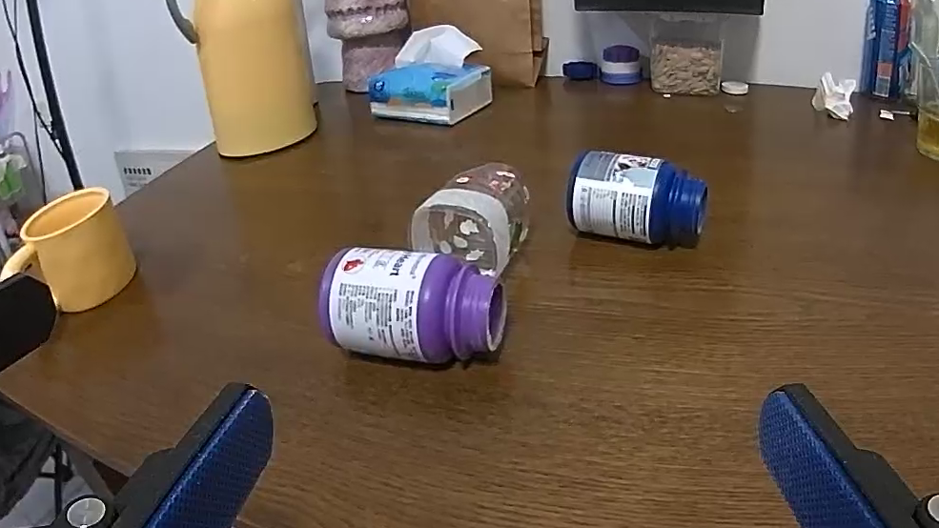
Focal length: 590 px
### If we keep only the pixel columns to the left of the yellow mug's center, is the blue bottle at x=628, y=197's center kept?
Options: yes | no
no

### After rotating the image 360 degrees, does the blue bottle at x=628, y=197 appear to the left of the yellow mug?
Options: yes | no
no

